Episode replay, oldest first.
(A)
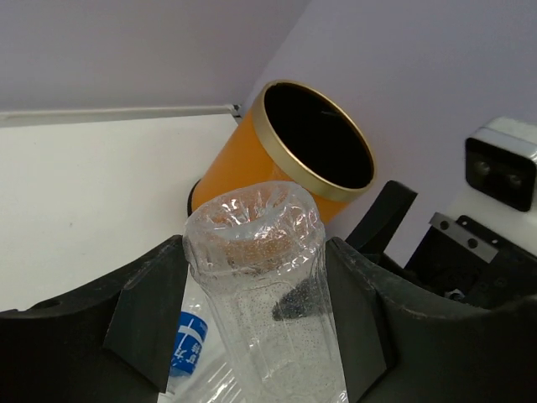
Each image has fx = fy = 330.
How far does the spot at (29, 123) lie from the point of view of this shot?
Somewhere near 535 millimeters.
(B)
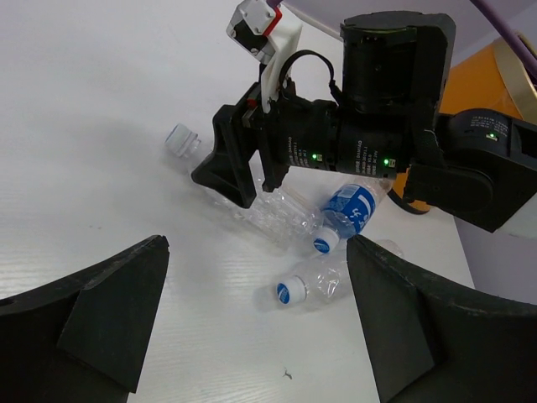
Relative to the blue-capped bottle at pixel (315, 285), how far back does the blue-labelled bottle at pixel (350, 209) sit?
About 64 millimeters.
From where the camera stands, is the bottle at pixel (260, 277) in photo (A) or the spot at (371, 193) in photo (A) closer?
Looks like the bottle at pixel (260, 277) in photo (A).
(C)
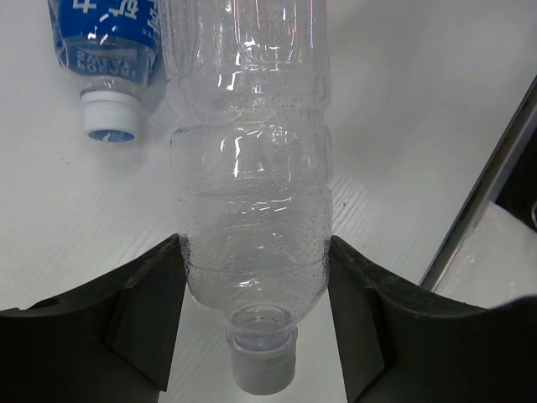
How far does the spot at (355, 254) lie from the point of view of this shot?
Estimated at 117 millimeters.
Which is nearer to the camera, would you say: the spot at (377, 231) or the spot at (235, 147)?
That's the spot at (235, 147).
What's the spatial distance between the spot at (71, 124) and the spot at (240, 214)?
It's about 154 millimeters.
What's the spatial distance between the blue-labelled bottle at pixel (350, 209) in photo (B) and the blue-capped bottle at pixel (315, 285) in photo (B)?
It's about 123 millimeters.
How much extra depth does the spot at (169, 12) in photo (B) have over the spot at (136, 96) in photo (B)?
Just about 74 millimeters.
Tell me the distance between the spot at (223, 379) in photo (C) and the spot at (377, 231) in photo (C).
Roughly 143 millimeters in a straight line.
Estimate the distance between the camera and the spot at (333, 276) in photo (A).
The spot at (333, 276) in photo (A) sits about 131 millimeters away.
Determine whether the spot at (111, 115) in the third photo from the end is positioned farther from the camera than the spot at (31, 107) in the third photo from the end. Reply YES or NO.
YES
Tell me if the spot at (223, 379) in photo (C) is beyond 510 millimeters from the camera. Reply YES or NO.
NO
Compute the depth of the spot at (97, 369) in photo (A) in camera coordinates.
The camera is 71 millimeters from the spot at (97, 369) in photo (A).
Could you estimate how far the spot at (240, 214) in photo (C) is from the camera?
133 millimeters, roughly.
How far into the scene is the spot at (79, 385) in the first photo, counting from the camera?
It's about 68 millimeters away.
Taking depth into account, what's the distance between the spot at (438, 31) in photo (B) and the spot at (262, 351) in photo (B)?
I get 338 millimeters.
